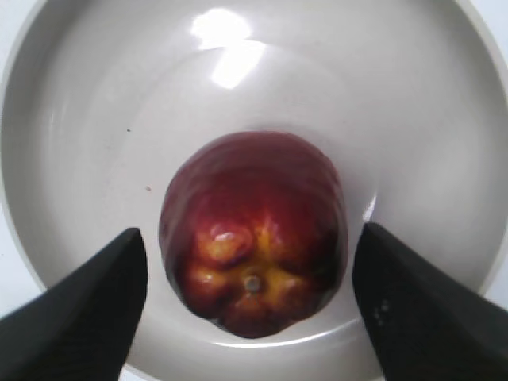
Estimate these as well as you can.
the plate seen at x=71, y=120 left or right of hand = left
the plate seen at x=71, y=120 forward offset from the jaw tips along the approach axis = 7 cm
